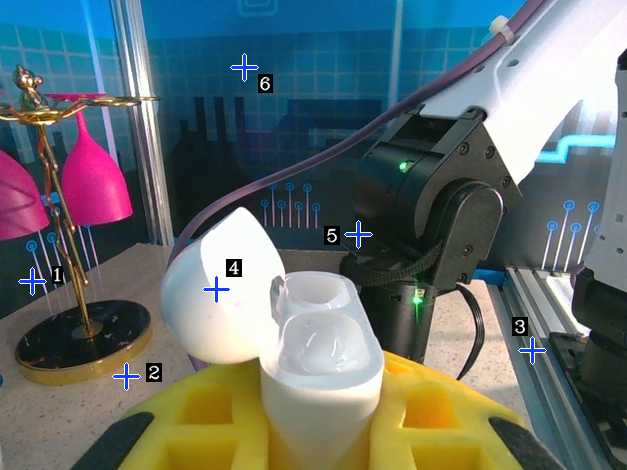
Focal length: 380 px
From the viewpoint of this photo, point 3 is four hundred ninety-five millimetres away.
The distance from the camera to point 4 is sixty millimetres.
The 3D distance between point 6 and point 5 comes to five hundred eighty-six millimetres.
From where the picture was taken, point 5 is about two hundred thirty-six millimetres away.
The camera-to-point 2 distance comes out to four hundred forty-two millimetres.
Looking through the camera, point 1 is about six hundred one millimetres away.
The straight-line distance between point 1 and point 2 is two hundred ninety-three millimetres.
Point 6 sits seven hundred seven millimetres from the camera.
